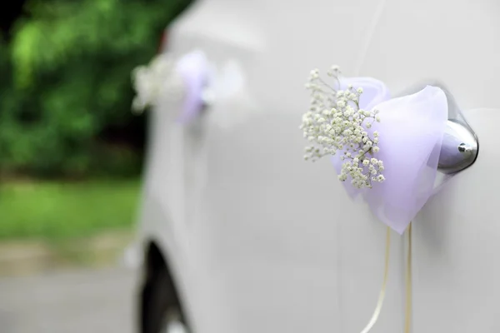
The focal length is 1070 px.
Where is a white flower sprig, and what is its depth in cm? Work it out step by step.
Location: (342, 130)
Opposite edges: (312, 70), (371, 186)
Size in pixels = √((371 − 312)² + (186 − 70)²) = 130 px
Physical size ≈ 13.6 cm
Depth = focal length × physical size / size in pixels = 1070 × 13.6 / 130 = 111.9 cm
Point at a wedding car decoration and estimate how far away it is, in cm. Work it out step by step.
Location: (377, 141)
Opposite edges: (311, 73), (429, 196)
Size in pixels = √((429 − 311)² + (196 − 73)²) = 170 px
Physical size ≈ 17.6 cm
Depth = focal length × physical size / size in pixels = 1070 × 17.6 / 170 = 110.8 cm
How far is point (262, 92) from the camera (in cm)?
145.1
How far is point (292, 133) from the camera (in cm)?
133.8
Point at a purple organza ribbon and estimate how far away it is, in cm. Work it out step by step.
Location: (402, 151)
Opposite edges: (395, 230), (408, 95)
Size in pixels = √((408 − 395)² + (230 − 95)²) = 136 px
Physical size ≈ 13.8 cm
Depth = focal length × physical size / size in pixels = 1070 × 13.8 / 136 = 108.6 cm
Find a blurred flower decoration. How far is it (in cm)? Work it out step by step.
Location: (185, 83)
Opposite edges: (133, 86), (242, 80)
Size in pixels = √((242 − 133)² + (86 − 80)²) = 109 px
Physical size ≈ 18.4 cm
Depth = focal length × physical size / size in pixels = 1070 × 18.4 / 109 = 180.6 cm
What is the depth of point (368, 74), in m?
1.185
